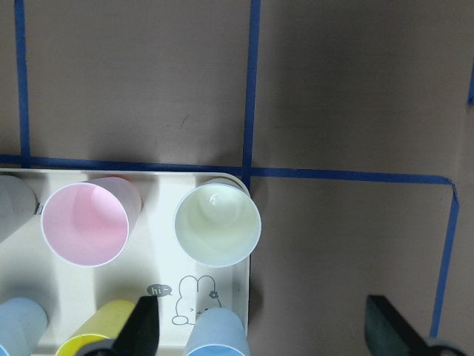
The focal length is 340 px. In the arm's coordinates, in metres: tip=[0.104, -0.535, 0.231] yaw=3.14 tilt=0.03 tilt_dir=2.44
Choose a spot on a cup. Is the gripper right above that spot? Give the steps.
Cup: pixel (89, 216)
Spot straight below the gripper: (249, 216)
Gap right in the picture: about -0.166 m
Gap up in the picture: about -0.004 m
Picture right, in the arm's axes = (cos(yaw), sin(yaw)) = (cos(3.14), sin(3.14)) = (-1.000, 0.002)
Picture up, in the arm's axes = (-sin(yaw), cos(yaw)) = (-0.002, -1.000)
Move = gap right * picture right + gap up * picture up = -0.166 * (-1.000, 0.002) + (-0.004) * (-0.002, -1.000) = (0.166, 0.004) m
Goal = tip + move = (0.104, -0.535) + (0.166, 0.004) = (0.270, -0.531) m
Length of the move = sqrt(0.166^2 + 0.004^2) = 0.166 m
Lined up (within 0.02 m)? 0.166 >= 0.02, so no
